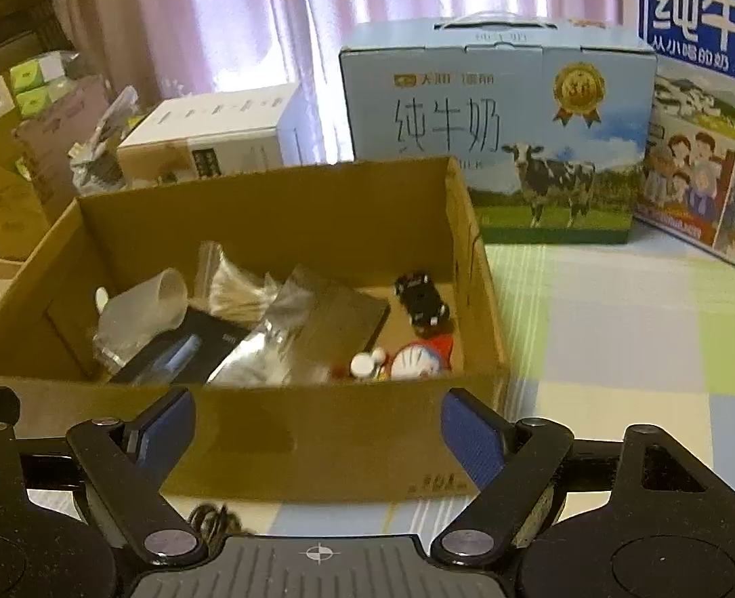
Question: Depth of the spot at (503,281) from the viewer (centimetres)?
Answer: 45.0 cm from the camera.

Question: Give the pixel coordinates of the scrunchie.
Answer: This photo doesn't show any scrunchie.

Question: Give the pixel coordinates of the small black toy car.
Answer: (425,305)

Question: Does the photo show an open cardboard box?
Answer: Yes.

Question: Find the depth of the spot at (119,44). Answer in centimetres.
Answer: It's about 140.9 cm away.

